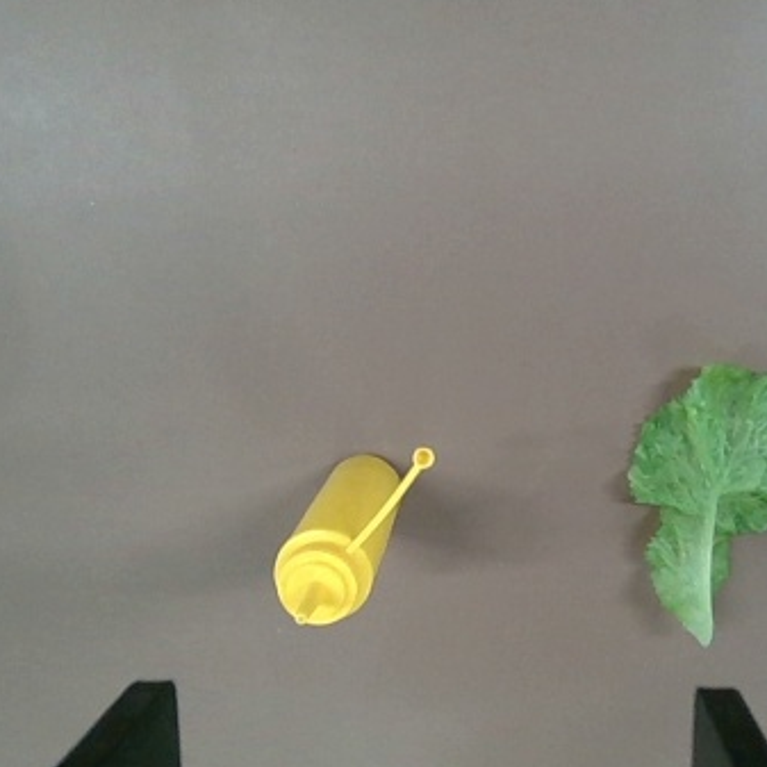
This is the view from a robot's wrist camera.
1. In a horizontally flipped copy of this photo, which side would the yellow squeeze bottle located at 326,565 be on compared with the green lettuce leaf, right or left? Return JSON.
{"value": "right"}
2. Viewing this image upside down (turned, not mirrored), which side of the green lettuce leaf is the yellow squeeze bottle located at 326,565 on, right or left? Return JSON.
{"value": "right"}
